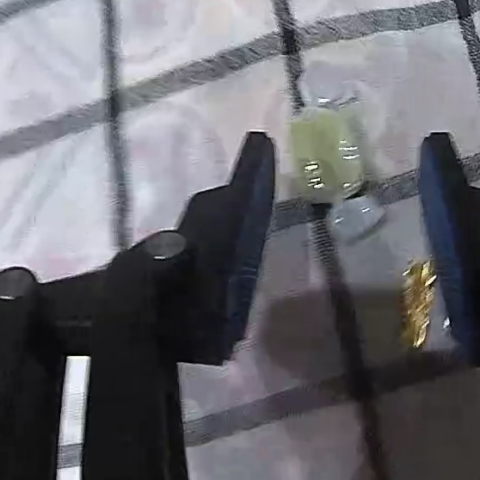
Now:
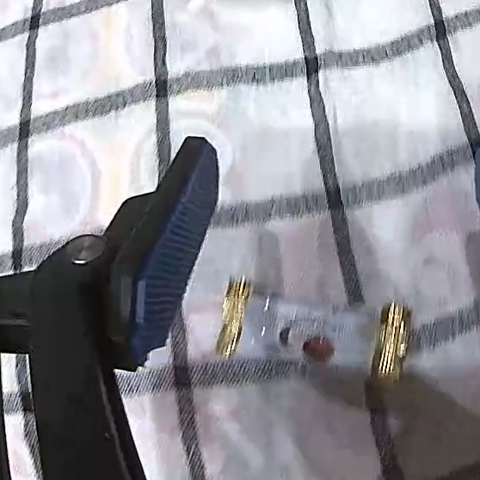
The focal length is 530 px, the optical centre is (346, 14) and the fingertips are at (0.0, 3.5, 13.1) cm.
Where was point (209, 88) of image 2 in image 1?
[350, 37]
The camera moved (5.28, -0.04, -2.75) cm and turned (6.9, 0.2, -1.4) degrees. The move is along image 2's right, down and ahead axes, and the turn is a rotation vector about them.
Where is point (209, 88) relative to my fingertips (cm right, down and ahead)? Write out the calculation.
In image 1: (350, 37)
Lens distortion: small
With the camera's turn undone = (350, 37) rotated by (-6.9, -0.2, 1.4) degrees = (347, 102)
Shift in x = 347 − 209 = 138 px
Pixels from centre = 347 − 346 = 1 px
Depth = (focal length × move right − pixels from centre × move ahead) / shift = (530 × 5.28 − 1 × (-2.75)) / 138 = (2798.4 − (-2.75)) / 138 = 2801.15 / 138 = 20.3 cm
Right of the camera ≈ -5.4 cm
Down from the camera ≈ 2.9 cm
From the fingertips = (right, down, depth) − fingertips = (-5.4, 2.9, 20.3) − (0.0, 3.5, 13.1) = (-5.4, -0.6, 7.2) cm
Between the fingers? no
